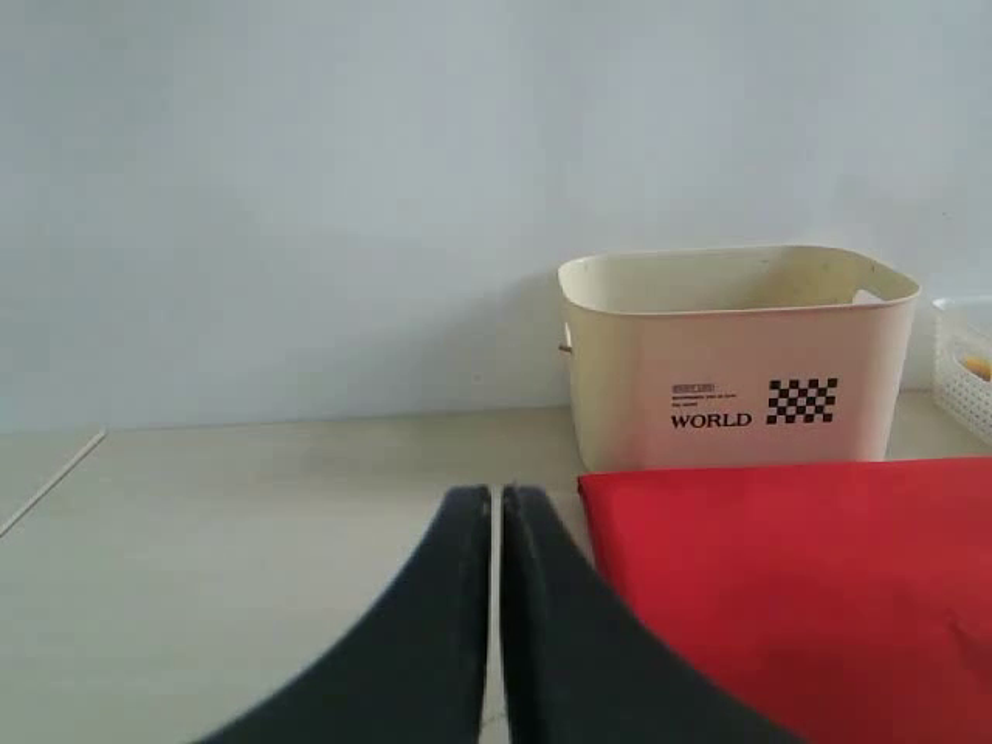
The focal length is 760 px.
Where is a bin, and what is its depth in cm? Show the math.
Pixel: (729, 357)
Opposite edges: (568, 364), (906, 349)
Apparent size = √((906 − 568)² + (364 − 349)²) = 338 px
True size ≈ 23.8 cm
Distance = focal length × true size ÷ apparent size = 760 × 23.8 ÷ 338 = 53.5 cm
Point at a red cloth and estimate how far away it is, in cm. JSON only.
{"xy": [825, 589], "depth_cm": 43.1}
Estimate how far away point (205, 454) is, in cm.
66.9
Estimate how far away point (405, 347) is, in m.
0.695
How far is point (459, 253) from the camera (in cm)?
66.2
